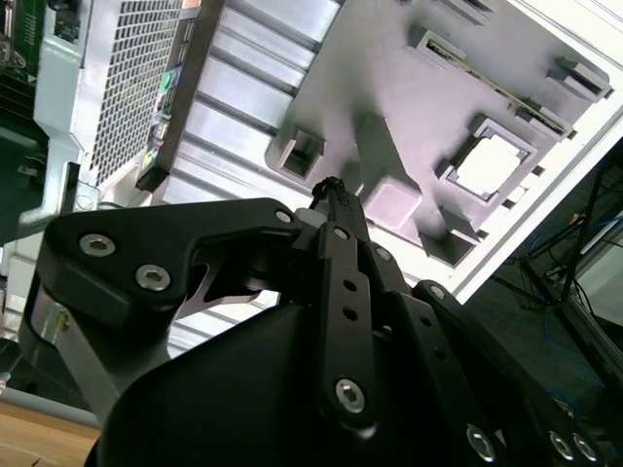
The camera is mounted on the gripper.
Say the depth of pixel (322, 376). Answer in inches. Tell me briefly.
In this image, the depth of pixel (322, 376) is roughly 2.6 inches.
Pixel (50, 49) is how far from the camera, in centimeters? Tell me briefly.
In camera coordinates, pixel (50, 49) has a depth of 15.8 centimeters.
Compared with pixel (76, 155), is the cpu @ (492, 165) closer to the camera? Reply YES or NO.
NO
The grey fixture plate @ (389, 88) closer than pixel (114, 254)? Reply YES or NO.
NO
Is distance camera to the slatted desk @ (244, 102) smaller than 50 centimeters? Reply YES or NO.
YES
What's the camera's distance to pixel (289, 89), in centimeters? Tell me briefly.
The depth of pixel (289, 89) is 32.8 centimeters.
